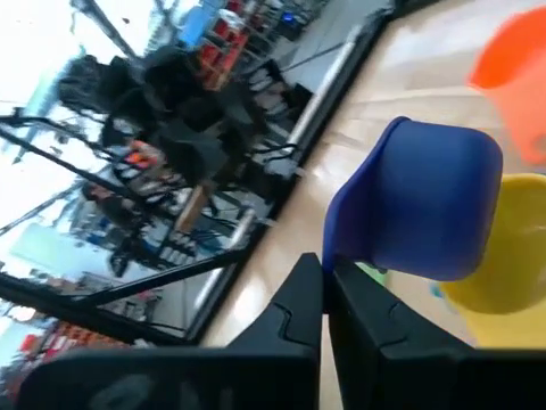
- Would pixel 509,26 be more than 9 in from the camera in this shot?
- yes
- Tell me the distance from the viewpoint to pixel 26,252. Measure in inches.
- Pixel 26,252 sits about 180.5 in away.
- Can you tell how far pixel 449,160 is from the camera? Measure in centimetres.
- Maybe 11.0 cm.
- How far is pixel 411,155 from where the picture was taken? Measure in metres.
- It's roughly 0.114 m from the lens.
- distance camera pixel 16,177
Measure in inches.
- The camera is 177.1 in from pixel 16,177.
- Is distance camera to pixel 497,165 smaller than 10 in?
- yes
